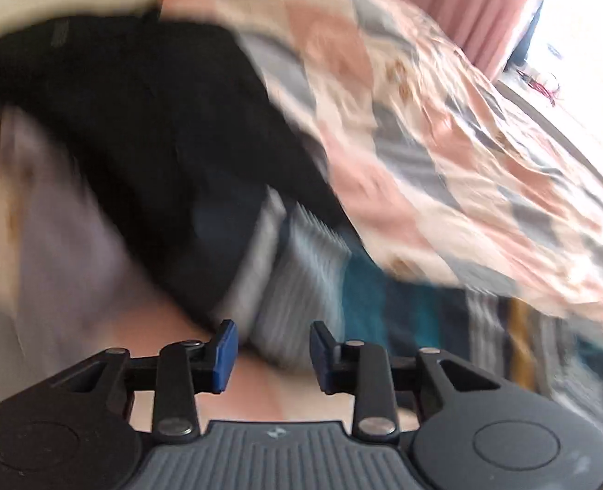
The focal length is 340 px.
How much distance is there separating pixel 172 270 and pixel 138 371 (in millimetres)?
177

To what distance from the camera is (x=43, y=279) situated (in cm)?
19.8

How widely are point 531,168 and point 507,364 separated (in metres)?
0.375

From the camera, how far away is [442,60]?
61.3cm

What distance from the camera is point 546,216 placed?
0.426m

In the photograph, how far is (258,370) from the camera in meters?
0.258

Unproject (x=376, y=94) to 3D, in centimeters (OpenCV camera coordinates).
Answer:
(12.5, -24.2, 50.8)

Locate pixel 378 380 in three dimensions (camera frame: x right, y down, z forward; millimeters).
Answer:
(19, 33, 78)

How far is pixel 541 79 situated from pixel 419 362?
105.1 centimetres

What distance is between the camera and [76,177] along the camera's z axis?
0.715 ft

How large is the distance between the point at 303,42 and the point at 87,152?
399mm

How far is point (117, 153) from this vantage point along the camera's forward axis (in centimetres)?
23.3

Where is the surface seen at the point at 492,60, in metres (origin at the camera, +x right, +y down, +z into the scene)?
(0.494, -0.464, 0.682)

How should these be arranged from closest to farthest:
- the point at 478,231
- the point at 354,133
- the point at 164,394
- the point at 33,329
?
the point at 164,394 < the point at 33,329 < the point at 478,231 < the point at 354,133

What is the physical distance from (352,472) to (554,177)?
64.1cm

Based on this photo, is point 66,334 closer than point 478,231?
Yes

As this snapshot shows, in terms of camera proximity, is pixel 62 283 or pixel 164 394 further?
pixel 62 283

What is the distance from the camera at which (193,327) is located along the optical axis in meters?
0.263

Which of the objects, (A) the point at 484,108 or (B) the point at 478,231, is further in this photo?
(A) the point at 484,108

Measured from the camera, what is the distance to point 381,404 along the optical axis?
0.221 feet

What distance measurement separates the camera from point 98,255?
226mm

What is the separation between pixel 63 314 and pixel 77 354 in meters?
0.034

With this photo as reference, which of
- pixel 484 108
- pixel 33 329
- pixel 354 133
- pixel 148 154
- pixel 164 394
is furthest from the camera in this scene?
pixel 484 108
